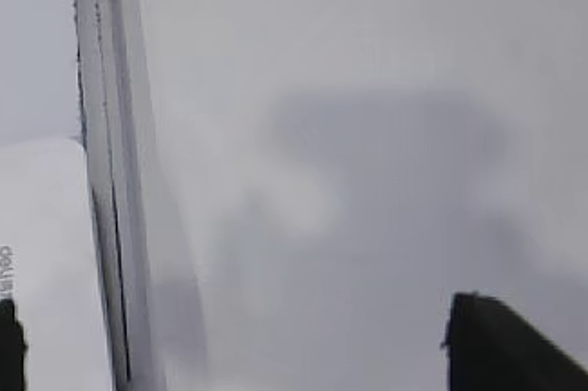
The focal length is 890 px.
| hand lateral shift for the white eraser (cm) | left 7.9 |
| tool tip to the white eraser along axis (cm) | 19.2 |
